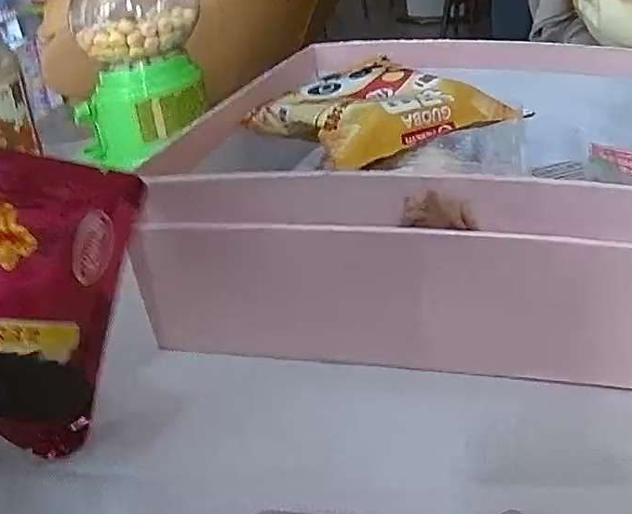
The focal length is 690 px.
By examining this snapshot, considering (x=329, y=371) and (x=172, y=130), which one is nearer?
(x=329, y=371)

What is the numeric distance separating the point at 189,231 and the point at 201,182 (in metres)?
0.018

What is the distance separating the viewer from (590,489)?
169mm

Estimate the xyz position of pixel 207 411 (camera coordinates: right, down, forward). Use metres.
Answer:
(-0.036, 0.049, 0.221)

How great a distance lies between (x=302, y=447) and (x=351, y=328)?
44 mm

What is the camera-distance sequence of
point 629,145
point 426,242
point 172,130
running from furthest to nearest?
point 172,130 → point 629,145 → point 426,242

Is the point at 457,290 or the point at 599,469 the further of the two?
the point at 457,290

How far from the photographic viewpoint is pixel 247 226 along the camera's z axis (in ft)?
0.719

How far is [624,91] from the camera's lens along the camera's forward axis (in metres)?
0.339

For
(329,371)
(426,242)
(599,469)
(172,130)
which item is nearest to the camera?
(599,469)

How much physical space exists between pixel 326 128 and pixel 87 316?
0.392 ft

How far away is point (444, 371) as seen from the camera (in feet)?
0.723

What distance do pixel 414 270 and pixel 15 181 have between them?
119 millimetres

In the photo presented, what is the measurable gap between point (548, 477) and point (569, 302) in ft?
0.170

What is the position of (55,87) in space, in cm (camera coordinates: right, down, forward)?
(-68.8, -47.0, 172.6)

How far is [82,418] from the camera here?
0.207m

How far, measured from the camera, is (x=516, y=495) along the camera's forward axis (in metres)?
0.171

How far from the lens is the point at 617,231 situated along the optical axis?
0.180 metres

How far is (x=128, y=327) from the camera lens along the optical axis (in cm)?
27.6

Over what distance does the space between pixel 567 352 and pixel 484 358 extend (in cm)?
2.6

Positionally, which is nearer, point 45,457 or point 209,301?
point 45,457

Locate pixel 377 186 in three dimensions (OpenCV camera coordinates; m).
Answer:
(0.017, -0.021, 0.201)

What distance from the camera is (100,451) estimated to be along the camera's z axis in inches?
8.31
